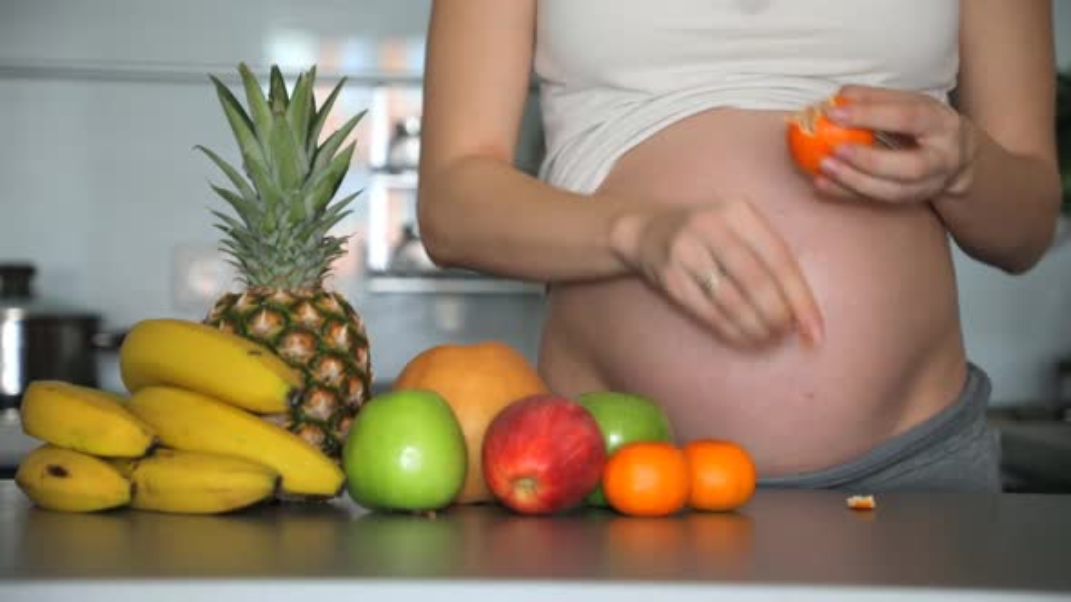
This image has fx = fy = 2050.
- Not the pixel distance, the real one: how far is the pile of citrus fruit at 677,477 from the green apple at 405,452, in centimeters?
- About 16.7 cm apart.
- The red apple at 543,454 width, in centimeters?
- Somewhere near 7.5 cm.
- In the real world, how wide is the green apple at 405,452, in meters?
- 0.079 m, roughly.
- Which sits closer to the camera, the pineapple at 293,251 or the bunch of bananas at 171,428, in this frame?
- The bunch of bananas sits closer.
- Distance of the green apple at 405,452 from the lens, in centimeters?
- 124.0 cm, roughly.
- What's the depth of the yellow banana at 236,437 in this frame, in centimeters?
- Around 127.7 cm.
